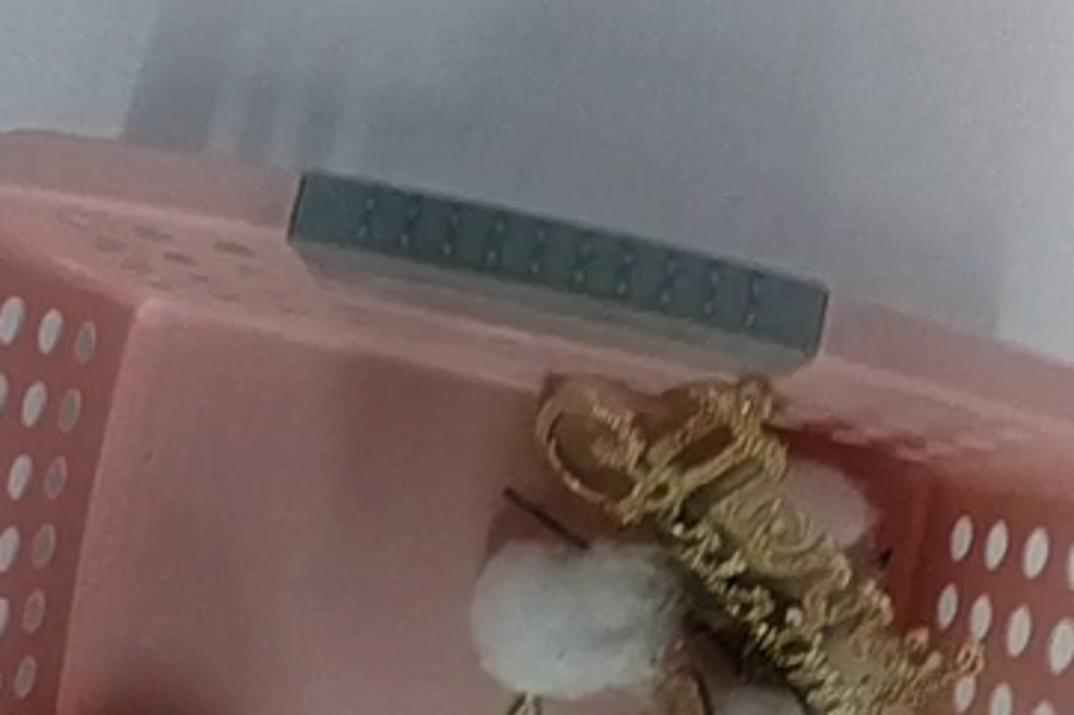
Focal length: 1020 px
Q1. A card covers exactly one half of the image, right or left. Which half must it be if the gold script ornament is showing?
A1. left

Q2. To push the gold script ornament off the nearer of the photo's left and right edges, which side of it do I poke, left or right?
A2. left

